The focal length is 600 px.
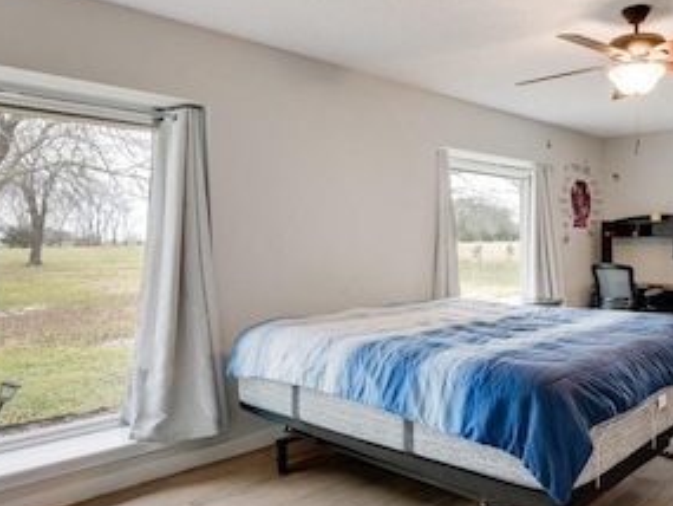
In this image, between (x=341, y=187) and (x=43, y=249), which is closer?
(x=43, y=249)

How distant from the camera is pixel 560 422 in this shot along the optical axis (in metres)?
1.98

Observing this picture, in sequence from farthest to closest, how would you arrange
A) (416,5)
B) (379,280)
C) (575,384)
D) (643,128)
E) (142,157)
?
(643,128) → (379,280) → (142,157) → (416,5) → (575,384)

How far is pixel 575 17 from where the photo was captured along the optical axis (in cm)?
292

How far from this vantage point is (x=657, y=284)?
18.9 ft

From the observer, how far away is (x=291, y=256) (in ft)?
13.0

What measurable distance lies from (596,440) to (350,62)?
2.89m

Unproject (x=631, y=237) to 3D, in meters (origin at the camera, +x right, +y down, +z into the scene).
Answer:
(3.30, -0.17, 6.09)

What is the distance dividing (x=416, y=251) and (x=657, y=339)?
2.17 metres

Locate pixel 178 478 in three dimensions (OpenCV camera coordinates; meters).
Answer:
(-0.79, 1.21, 3.45)

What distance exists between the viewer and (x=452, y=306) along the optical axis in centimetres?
403

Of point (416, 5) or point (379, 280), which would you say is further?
point (379, 280)

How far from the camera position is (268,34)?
3.60 meters

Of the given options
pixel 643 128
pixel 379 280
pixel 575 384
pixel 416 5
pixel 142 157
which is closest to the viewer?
pixel 575 384

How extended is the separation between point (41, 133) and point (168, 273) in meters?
0.94

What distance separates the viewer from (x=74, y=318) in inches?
140

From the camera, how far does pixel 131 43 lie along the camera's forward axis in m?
3.36

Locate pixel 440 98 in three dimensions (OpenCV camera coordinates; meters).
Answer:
(0.88, -1.26, 4.75)

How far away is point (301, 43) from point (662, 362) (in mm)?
2732

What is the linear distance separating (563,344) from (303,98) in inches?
91.6

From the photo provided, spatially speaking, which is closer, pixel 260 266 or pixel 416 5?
pixel 416 5

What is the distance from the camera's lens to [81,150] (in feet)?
11.7

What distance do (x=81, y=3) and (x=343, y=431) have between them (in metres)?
2.44
